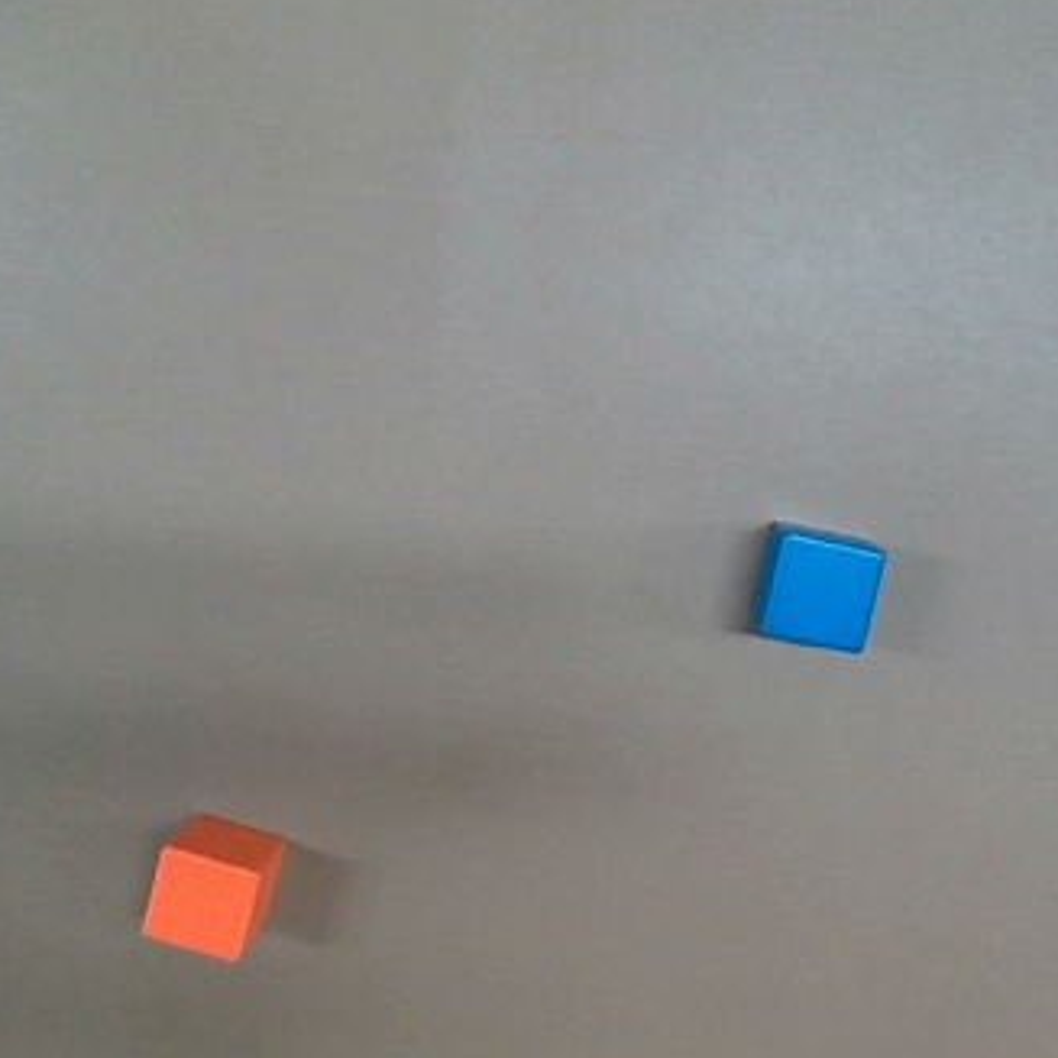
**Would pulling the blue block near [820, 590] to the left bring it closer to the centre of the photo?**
yes

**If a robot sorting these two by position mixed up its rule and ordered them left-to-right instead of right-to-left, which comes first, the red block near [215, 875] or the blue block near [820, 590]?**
the red block

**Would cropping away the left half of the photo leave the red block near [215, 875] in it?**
no

